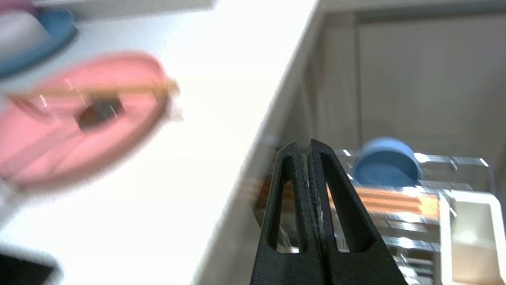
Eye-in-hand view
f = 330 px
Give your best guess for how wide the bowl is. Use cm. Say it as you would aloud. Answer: ten centimetres
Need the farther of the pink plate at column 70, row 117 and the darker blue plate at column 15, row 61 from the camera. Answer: the darker blue plate
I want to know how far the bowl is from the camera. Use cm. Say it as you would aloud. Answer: fifty-five centimetres
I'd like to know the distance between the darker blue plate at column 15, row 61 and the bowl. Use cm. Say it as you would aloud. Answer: sixty-two centimetres
